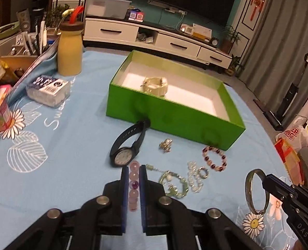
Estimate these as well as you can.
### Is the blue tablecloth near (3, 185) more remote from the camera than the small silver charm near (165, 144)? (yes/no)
No.

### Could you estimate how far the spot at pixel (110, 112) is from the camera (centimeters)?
About 29.0 centimeters.

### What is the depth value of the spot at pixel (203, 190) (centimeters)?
I'd say 24.5 centimeters.

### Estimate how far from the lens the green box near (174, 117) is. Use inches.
Estimated at 11.2 inches.

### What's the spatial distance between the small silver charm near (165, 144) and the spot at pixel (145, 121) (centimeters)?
Somewhere around 5.5 centimeters.

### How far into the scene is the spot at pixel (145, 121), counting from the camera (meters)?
Approximately 0.286 meters.

